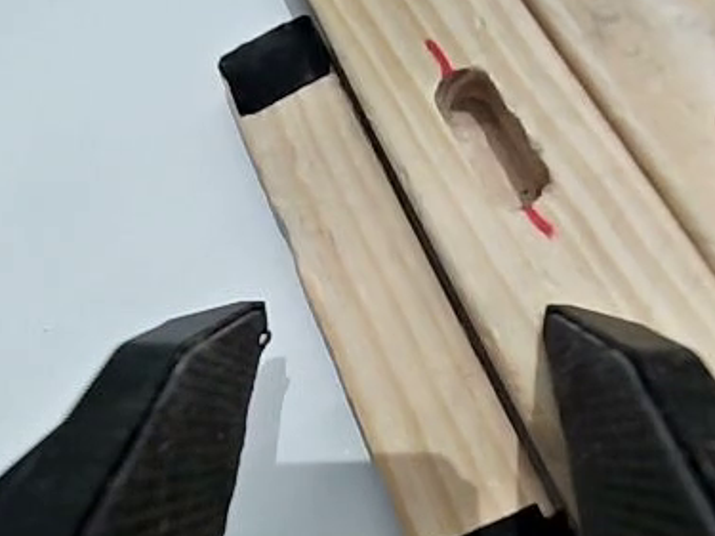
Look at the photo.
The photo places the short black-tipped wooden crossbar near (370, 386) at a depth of 0.11 meters.
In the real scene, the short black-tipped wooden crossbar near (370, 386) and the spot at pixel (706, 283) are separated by 0.06 meters, point to point.
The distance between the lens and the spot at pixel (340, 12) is 0.13 meters.
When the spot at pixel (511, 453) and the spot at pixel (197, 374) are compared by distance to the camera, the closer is the spot at pixel (197, 374).
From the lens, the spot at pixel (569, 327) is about 0.08 meters away.
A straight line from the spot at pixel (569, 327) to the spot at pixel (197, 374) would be 0.05 meters long.
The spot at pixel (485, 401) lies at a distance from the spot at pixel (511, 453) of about 0.01 meters.
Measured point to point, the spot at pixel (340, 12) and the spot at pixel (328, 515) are 0.11 meters apart.
